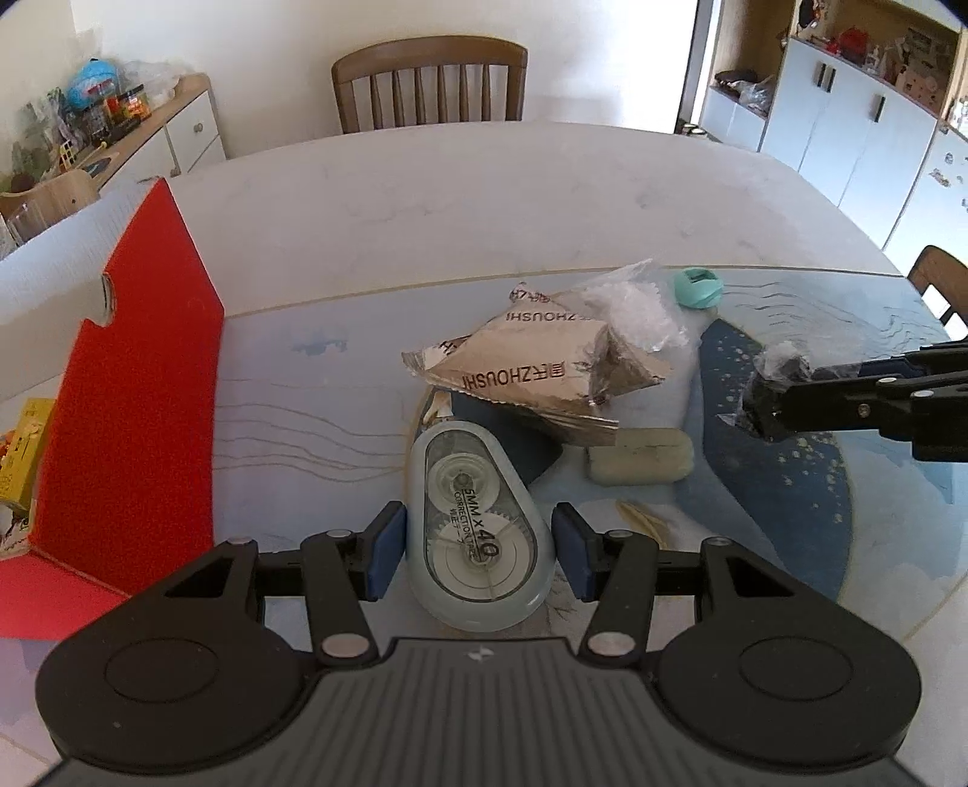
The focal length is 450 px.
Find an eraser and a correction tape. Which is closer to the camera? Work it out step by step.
Eraser: at (642, 464), depth ≈ 19.3 cm
Correction tape: at (478, 521), depth ≈ 14.5 cm
Comparison: 14.5 < 19.3
Closer to the camera: correction tape
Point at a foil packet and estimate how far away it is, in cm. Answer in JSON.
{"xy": [533, 370], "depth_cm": 18.3}
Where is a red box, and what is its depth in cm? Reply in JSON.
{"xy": [140, 376], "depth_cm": 14.7}
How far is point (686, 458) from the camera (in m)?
0.193
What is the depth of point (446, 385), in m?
0.199
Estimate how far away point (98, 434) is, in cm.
11.0
